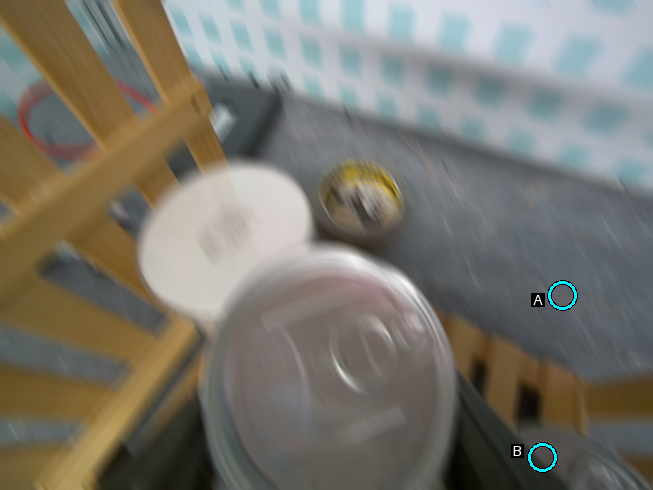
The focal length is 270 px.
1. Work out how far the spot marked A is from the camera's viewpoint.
0.242 m
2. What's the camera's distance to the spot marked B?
0.106 m
